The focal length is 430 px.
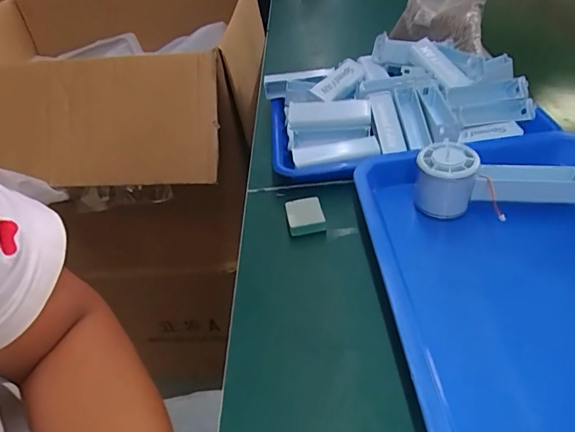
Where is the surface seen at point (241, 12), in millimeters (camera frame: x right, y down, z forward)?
(-87, -383, 814)

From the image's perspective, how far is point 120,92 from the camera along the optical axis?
592 mm

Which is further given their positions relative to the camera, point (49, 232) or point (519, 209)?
point (519, 209)

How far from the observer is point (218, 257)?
2.780 feet

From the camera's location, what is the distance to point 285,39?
3.838 ft

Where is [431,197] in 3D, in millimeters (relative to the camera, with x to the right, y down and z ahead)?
(143, -19, 417)

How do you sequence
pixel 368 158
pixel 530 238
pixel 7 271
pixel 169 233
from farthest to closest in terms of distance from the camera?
pixel 169 233, pixel 368 158, pixel 530 238, pixel 7 271

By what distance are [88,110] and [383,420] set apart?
0.526 meters

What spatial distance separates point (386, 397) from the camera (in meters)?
0.310

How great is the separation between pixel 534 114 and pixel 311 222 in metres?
0.319

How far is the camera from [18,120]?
58.7 cm

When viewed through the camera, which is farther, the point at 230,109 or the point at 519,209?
the point at 230,109

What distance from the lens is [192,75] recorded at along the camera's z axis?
0.582 metres

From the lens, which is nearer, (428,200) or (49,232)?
(49,232)

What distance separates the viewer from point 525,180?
406 millimetres

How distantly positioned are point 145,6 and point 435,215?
831 millimetres

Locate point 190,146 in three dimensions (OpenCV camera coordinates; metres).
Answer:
(-0.128, -0.093, 0.576)

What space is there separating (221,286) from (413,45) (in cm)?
55.9

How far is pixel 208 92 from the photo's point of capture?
58.0cm

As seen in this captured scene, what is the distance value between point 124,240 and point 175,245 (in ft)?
0.335

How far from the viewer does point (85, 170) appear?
0.580 metres

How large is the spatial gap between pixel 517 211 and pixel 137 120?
0.481 metres

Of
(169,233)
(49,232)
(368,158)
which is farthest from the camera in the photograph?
(169,233)
